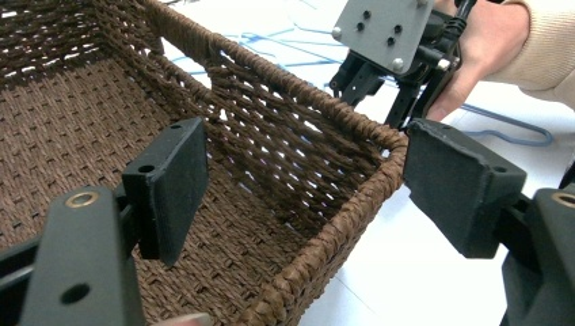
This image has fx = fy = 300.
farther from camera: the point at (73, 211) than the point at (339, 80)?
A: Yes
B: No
B
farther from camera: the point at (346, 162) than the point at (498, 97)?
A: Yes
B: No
B
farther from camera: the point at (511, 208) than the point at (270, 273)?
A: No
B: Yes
A
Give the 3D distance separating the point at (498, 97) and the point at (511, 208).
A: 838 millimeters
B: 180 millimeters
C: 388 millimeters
C
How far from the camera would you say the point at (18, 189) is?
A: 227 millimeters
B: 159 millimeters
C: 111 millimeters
A
